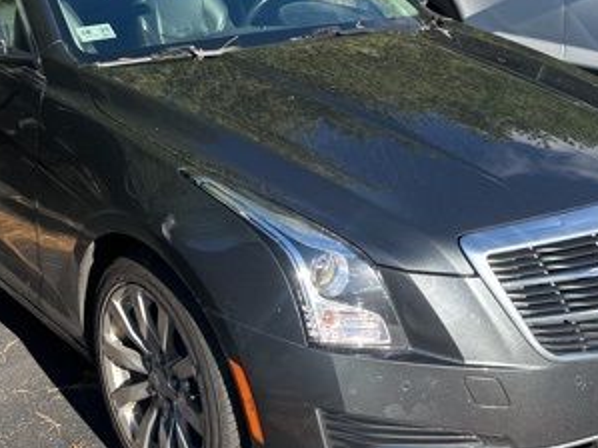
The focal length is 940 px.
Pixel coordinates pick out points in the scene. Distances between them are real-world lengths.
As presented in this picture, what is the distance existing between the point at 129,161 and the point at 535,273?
1.15m

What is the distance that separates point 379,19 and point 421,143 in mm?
1299

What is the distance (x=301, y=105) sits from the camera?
110 inches

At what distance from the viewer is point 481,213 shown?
2.27 meters

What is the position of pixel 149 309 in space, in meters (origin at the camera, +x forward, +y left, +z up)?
(2.66, 0.42, -0.24)

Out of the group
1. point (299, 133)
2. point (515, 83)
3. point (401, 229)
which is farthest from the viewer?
point (515, 83)

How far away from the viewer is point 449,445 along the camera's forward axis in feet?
7.42

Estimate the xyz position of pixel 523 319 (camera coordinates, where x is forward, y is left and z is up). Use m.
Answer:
(2.21, -0.52, -0.22)

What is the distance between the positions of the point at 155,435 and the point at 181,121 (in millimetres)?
920

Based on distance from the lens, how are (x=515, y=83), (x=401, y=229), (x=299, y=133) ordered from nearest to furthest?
(x=401, y=229) → (x=299, y=133) → (x=515, y=83)

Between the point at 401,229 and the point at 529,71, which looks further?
the point at 529,71

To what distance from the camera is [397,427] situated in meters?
2.24

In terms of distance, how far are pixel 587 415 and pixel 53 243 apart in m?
1.69

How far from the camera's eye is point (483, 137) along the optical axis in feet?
8.65

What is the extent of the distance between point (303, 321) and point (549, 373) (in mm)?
587

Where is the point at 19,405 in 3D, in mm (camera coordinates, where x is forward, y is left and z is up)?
(3359, 987, -635)

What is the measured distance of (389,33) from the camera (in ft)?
11.9

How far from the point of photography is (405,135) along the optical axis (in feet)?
8.64

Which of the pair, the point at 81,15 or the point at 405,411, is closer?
the point at 405,411

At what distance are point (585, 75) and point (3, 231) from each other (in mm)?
2169

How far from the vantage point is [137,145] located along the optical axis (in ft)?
8.65

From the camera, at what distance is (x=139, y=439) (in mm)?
2841
